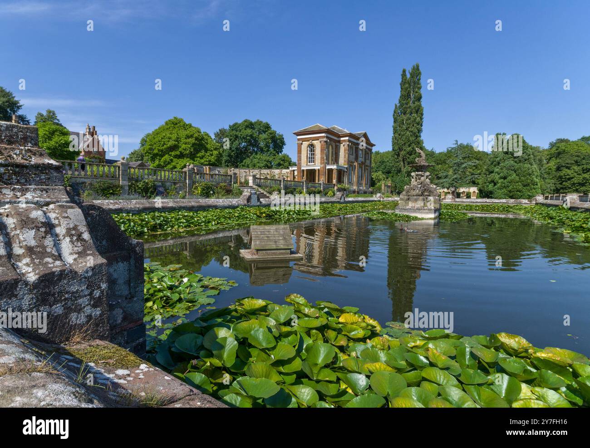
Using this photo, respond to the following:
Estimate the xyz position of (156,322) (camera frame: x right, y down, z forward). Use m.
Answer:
(-1.82, 1.30, 4.05)

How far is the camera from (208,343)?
2.86m

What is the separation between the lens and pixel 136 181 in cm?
1850

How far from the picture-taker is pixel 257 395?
2.06 metres

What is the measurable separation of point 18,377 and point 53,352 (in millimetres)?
690

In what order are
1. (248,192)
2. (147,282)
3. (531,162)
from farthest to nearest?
1. (531,162)
2. (248,192)
3. (147,282)

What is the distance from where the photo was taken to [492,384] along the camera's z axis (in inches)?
95.5

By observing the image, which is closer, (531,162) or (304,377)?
(304,377)

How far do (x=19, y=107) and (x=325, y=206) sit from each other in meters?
47.3

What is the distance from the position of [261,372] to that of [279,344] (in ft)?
1.11

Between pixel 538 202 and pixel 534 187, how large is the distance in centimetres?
607

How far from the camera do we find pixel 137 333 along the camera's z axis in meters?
3.06

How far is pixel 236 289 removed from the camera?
5.59 metres

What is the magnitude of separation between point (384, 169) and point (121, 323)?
72.6 meters

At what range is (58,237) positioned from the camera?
2164 millimetres

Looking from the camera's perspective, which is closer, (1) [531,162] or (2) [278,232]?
(2) [278,232]

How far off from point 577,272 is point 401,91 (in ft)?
154

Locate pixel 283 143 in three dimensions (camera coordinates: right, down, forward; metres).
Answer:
(-2.51, -18.07, 69.56)

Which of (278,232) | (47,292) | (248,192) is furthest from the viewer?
(248,192)

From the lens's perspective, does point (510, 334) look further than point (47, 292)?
Yes

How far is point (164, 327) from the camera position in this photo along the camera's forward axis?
3.97 m

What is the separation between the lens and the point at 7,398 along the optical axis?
991 millimetres

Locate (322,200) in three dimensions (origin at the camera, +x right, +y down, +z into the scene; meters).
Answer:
(2.77, -2.39, 31.59)
